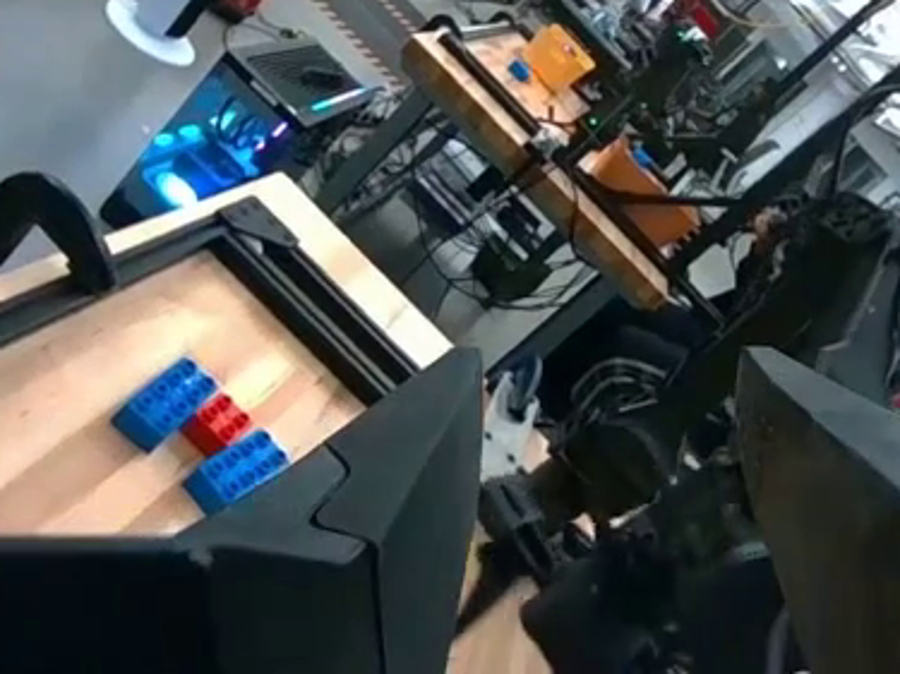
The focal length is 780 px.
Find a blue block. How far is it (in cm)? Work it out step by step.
Location: (246, 464)
Endpoints: (192, 498), (275, 446)
Span in the image = sqrt((275 - 192)^2 + (498 - 446)^2) = 98 px
Actual span ≈ 5.9 cm
Distance = focal length * actual span / span in the image = 780 * 5.9 / 98 = 47.0 cm
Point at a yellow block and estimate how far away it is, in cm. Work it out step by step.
Location: (555, 56)
Endpoints: (535, 34), (574, 80)
Span in the image = sqrt((574 - 535)^2 + (80 - 34)^2) = 60 px
Actual span ≈ 17.3 cm
Distance = focal length * actual span / span in the image = 780 * 17.3 / 60 = 224.9 cm
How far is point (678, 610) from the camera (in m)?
0.38
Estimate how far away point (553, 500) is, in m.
0.67
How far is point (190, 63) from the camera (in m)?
2.55
